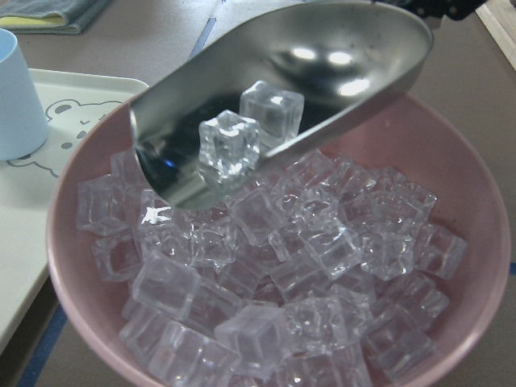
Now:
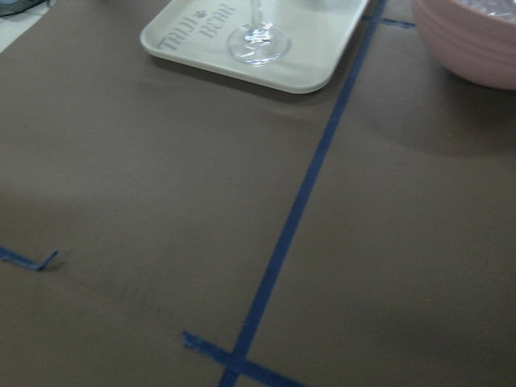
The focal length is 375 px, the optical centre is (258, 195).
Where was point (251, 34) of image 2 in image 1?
out of view
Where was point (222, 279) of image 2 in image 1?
out of view
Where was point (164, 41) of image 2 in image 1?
out of view
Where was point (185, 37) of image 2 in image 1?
out of view
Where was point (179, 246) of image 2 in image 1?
out of view
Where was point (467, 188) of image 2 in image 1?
out of view
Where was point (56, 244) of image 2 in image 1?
out of view
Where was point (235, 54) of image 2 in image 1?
out of view
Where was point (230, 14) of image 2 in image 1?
out of view
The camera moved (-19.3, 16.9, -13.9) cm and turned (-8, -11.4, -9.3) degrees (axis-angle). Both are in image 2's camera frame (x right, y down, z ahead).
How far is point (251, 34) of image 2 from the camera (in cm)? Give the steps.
In image 1: out of view, so can't triangulate
Depth ≈ 41.6 cm
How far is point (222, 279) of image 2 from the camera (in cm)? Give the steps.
In image 1: out of view, so can't triangulate
Depth ≈ 27.6 cm
